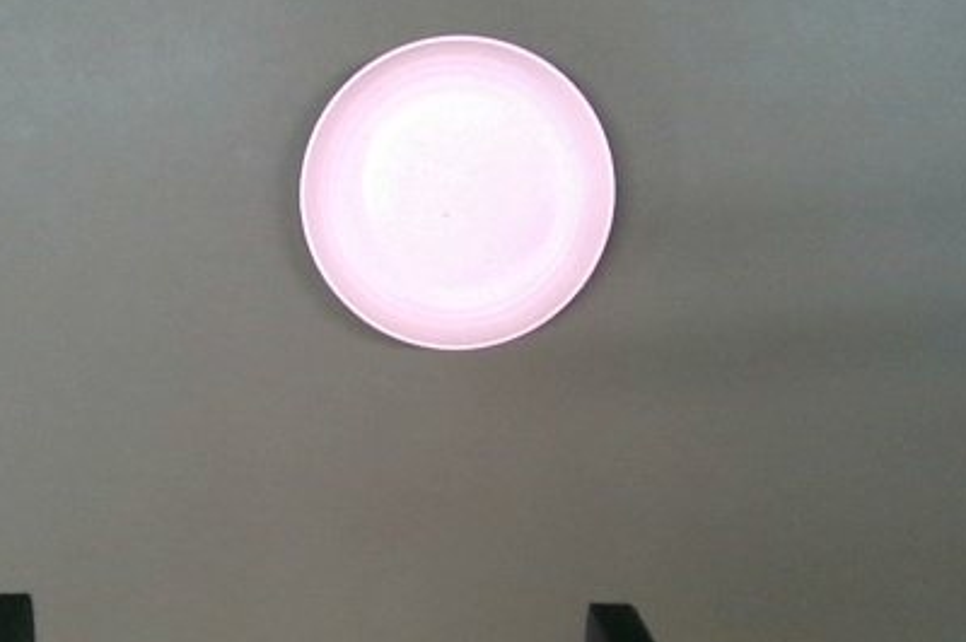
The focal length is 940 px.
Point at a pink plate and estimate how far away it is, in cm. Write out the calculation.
Position in the image: (455, 199)
Endpoints: (346, 302), (568, 81)
Apparent size = sqrt((568 - 346)^2 + (302 - 81)^2) = 313 px
Physical size: about 19.7 cm
Depth = focal length * physical size / apparent size = 940 * 19.7 / 313 = 59.2 cm
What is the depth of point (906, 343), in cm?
62.5
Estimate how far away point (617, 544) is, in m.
0.657
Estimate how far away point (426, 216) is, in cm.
60.9
